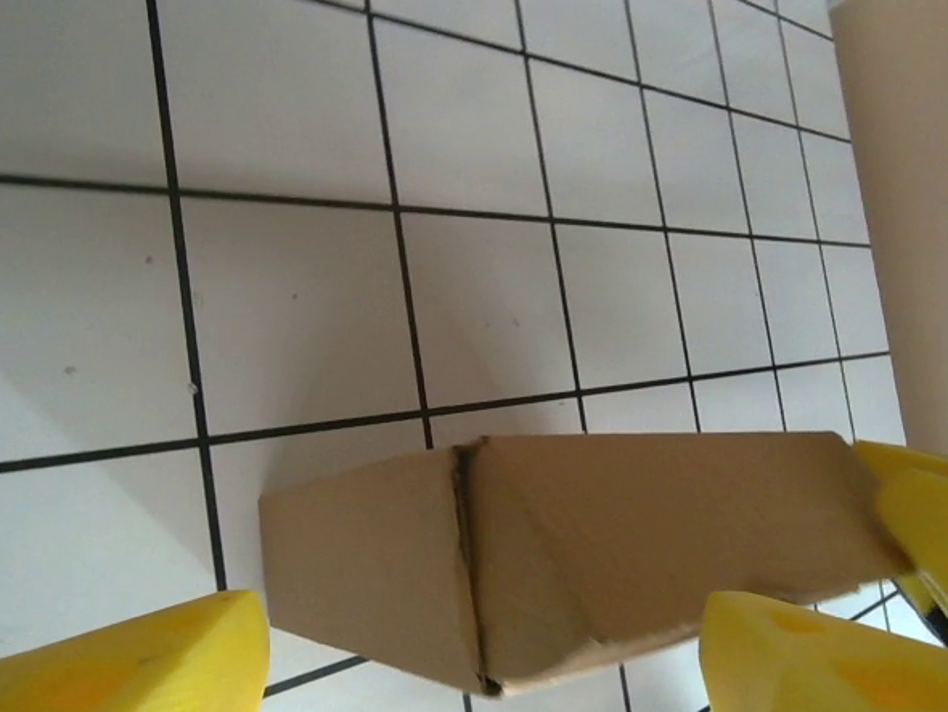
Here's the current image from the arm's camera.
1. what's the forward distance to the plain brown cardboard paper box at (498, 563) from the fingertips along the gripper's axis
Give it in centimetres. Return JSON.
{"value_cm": 3.2}
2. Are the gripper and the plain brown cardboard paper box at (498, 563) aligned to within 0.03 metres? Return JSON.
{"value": true}
